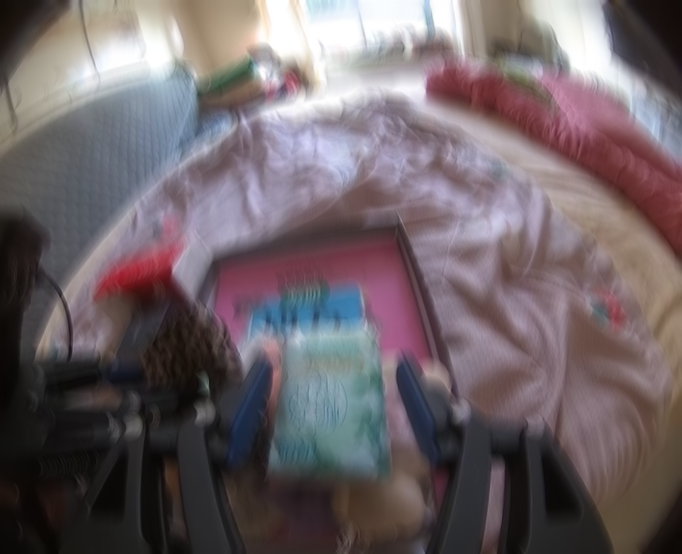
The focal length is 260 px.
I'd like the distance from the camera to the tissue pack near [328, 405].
10.2 cm from the camera.
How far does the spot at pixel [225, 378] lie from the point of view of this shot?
I'd say 13.8 cm.
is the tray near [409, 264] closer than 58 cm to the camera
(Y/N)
Y
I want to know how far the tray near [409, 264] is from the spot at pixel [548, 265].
16.6 cm
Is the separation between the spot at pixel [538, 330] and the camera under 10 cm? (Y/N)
N
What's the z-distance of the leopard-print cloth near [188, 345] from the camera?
Approximately 13.7 cm.
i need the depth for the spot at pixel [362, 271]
Close to 26.9 cm.
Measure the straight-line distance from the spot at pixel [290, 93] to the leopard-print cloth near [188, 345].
About 198.9 cm apart.
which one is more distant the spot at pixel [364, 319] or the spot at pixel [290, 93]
The spot at pixel [290, 93] is more distant.
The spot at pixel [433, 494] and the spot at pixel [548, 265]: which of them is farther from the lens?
Probably the spot at pixel [548, 265].
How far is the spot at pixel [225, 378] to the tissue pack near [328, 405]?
Roughly 7.1 cm.
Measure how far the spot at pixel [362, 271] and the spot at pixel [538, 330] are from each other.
Somewhere around 18.3 cm.
